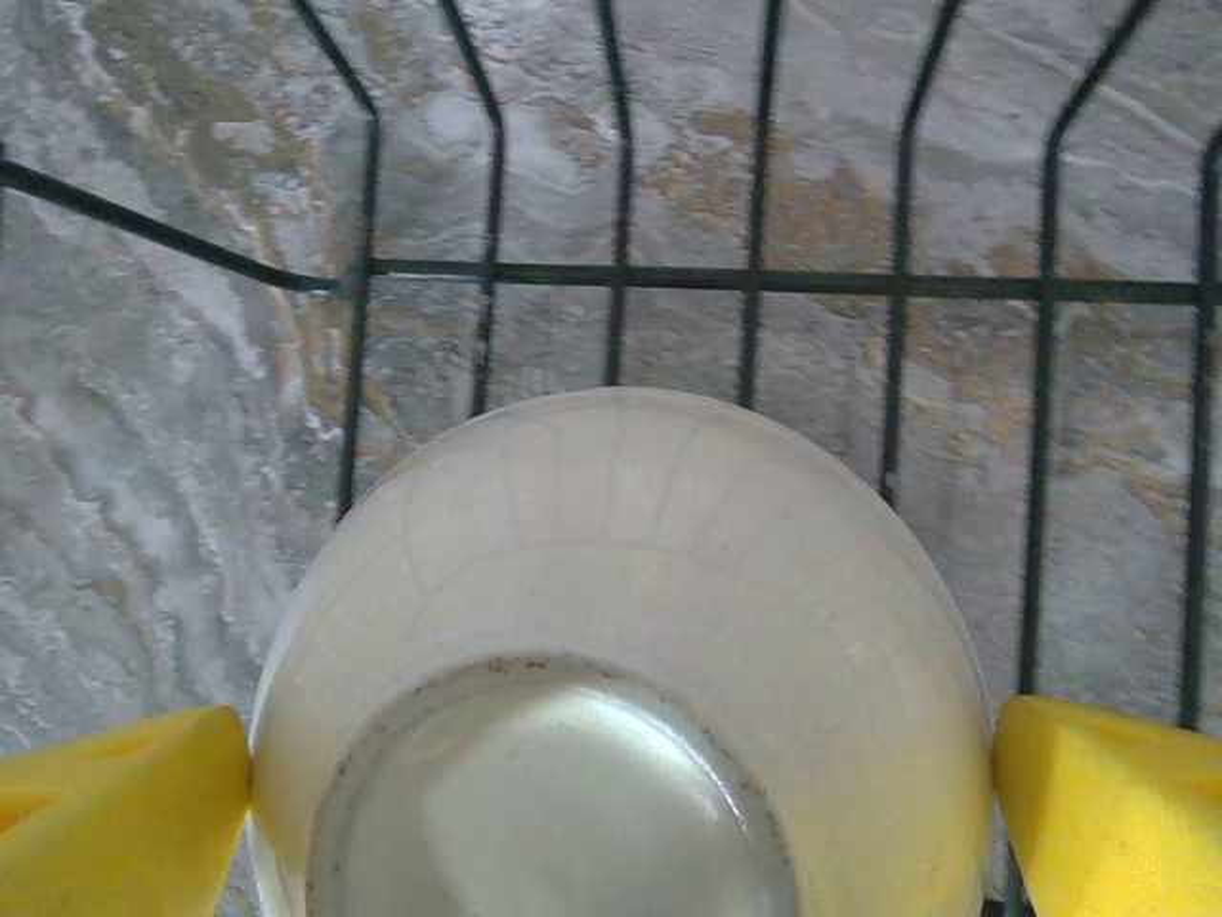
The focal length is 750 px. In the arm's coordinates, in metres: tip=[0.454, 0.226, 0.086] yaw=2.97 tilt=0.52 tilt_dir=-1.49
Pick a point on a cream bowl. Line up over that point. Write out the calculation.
Cream bowl: at (621, 554)
Spot straight below the gripper: (621, 741)
Gap right in the image ≈ 0.003 m
Gap up in the image ≈ 0.025 m
Image right, in the arm's axes = (cos(yaw), sin(yaw)) = (cos(2.97), sin(2.97)) = (-0.985, 0.171)
Image up, in the arm's axes = (-sin(yaw), cos(yaw)) = (-0.171, -0.985)
Move = gap right · image right + gap up · image up = 0.003 · (-0.985, 0.171) + 0.025 · (-0.171, -0.985) = (-0.007, -0.024) m
Goal = tip + move = (0.454, 0.226) + (-0.007, -0.024) = (0.447, 0.202) m
Length of the move = √((-0.007)² + (-0.024)²) = 0.025 m
Lined up before moving (within 0.02 m)? 0.025 ≥ 0.02, so no
